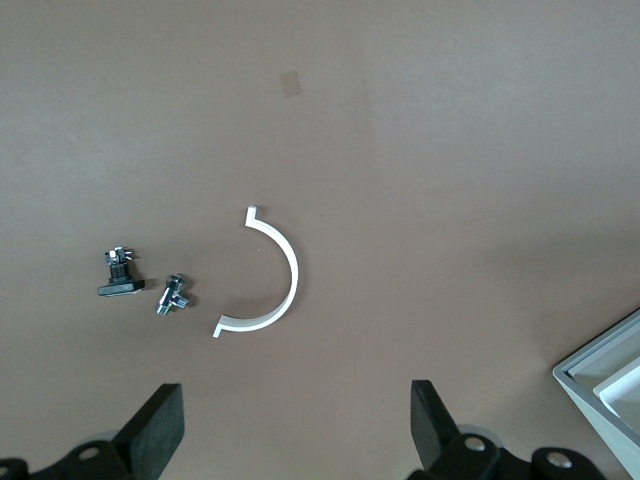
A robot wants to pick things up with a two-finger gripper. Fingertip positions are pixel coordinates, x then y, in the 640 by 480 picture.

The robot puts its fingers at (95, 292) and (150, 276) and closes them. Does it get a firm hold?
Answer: Yes

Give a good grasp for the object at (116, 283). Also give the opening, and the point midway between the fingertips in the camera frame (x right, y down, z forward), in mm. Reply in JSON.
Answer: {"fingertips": [[95, 280], [141, 270]], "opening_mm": 67, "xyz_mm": [-289, 44, 544]}

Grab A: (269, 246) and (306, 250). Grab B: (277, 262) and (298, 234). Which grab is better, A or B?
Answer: B

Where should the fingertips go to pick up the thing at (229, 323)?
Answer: [[281, 287], [301, 293]]

